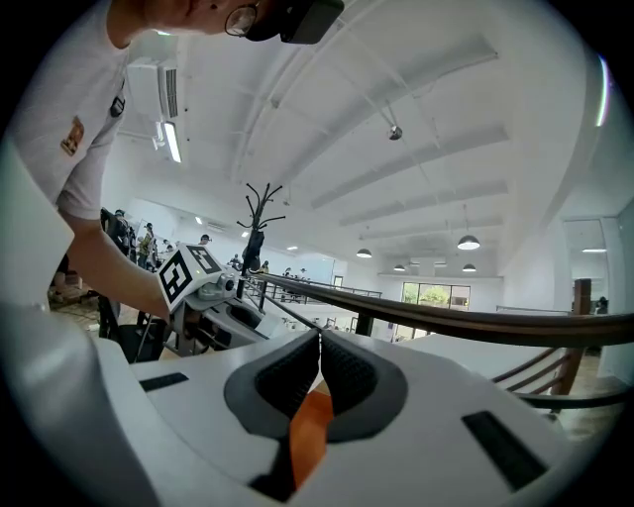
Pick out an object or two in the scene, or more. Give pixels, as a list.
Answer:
- box [309,431]

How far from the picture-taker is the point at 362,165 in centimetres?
382.0

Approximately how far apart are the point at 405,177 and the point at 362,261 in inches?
184.26

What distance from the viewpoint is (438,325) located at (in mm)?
360

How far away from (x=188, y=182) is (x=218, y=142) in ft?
10.798

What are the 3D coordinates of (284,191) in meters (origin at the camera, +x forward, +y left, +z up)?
(5.255, 1.212, 2.370)

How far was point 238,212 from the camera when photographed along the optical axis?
6716 mm

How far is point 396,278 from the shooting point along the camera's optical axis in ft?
24.559

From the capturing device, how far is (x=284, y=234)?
6.968 meters

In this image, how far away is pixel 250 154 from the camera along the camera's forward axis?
11.235 feet

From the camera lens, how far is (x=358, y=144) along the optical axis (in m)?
3.122

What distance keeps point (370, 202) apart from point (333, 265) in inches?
140.39

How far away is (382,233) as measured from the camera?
686.7 centimetres

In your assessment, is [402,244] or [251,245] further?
[402,244]

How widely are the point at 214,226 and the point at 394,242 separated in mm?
9696

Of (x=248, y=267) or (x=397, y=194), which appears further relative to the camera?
(x=397, y=194)

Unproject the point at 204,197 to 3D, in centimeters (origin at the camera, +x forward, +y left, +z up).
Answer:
(581.7, 530.2, 272.0)

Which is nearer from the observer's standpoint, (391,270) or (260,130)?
(260,130)
